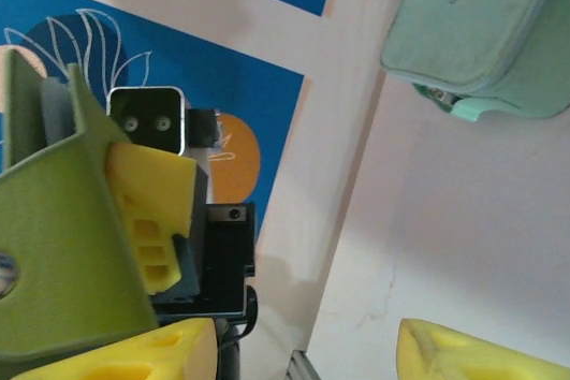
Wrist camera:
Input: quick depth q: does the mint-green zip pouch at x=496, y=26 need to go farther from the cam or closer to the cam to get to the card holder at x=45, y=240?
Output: closer
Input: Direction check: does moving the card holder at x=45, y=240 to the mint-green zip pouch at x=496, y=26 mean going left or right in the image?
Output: right
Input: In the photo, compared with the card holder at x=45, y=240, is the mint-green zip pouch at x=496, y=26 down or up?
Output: up
